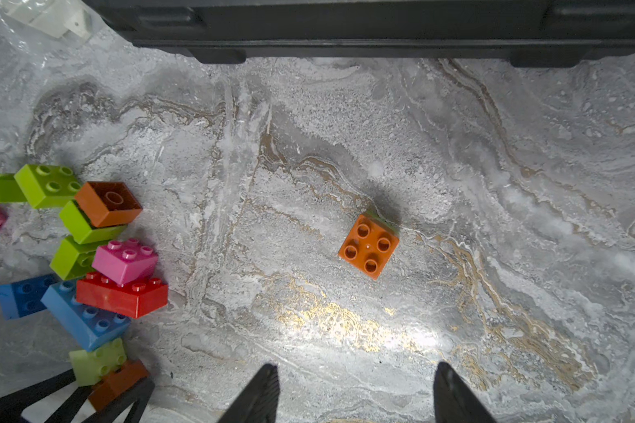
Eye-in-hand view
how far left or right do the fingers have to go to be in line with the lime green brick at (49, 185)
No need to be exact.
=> Left: 0.27 m
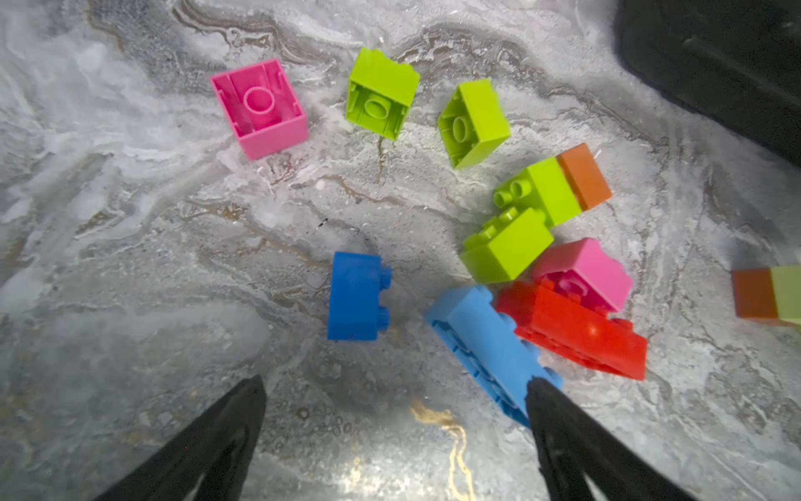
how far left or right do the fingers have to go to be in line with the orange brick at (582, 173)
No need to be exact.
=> Right: 0.10 m
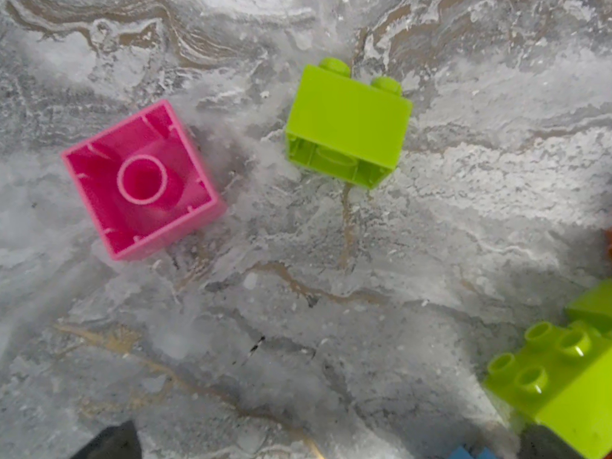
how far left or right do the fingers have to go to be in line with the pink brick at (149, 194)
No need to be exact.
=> Left: 0.05 m
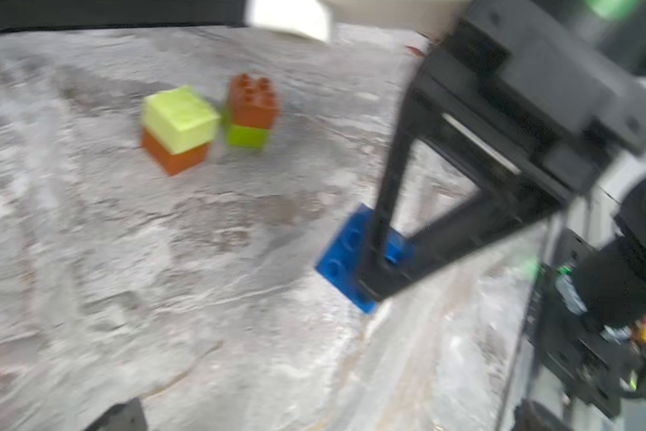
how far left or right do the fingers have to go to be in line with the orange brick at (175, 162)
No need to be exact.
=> Left: 0.10 m
